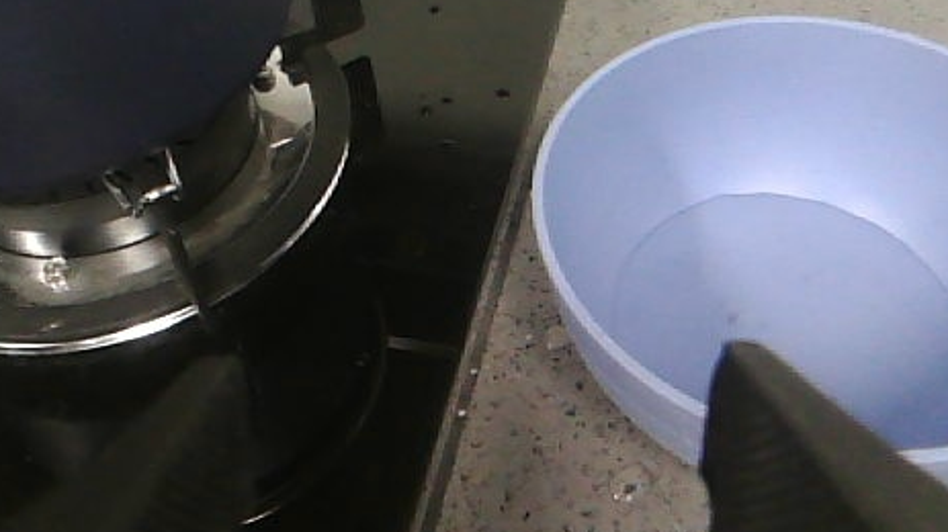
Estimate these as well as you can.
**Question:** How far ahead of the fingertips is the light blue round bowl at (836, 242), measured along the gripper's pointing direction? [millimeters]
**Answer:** 196 mm

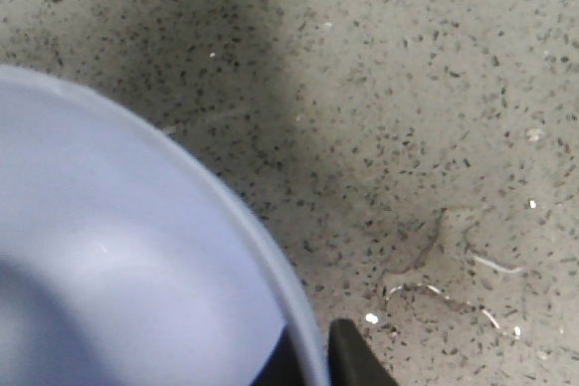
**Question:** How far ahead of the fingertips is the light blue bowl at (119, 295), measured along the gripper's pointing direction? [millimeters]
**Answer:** 29 mm

